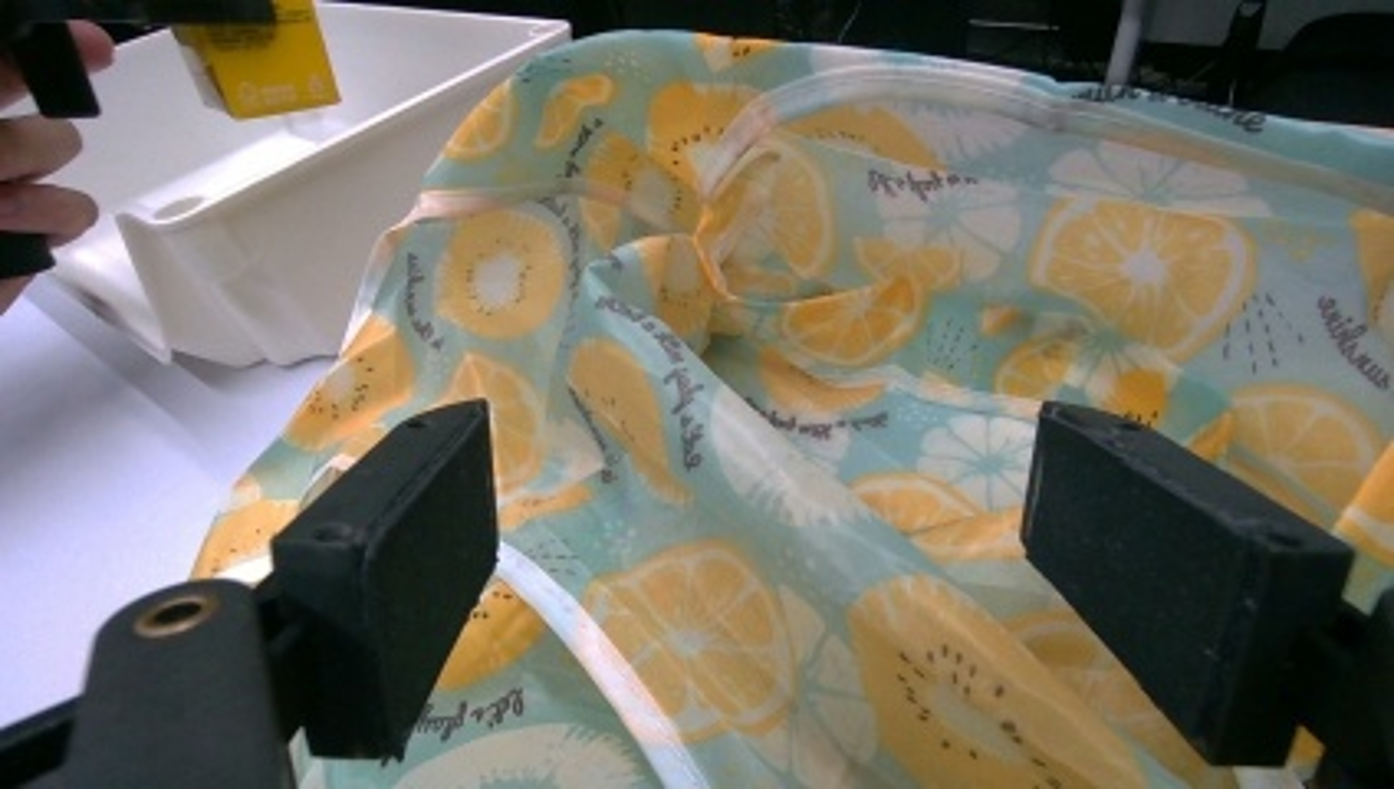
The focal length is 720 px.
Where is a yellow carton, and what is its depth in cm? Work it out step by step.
Pixel: (264, 60)
Endpoints: (205, 79), (322, 47)
Span in pixels = sqrt((322 - 205)^2 + (79 - 47)^2) = 121 px
Physical span ≈ 4.4 cm
Distance = focal length * physical span / span in pixels = 720 * 4.4 / 121 = 26.2 cm
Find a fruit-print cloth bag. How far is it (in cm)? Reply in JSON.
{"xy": [767, 258], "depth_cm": 22.8}
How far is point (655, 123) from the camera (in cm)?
20.2
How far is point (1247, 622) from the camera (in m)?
0.064
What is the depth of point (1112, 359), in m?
0.193
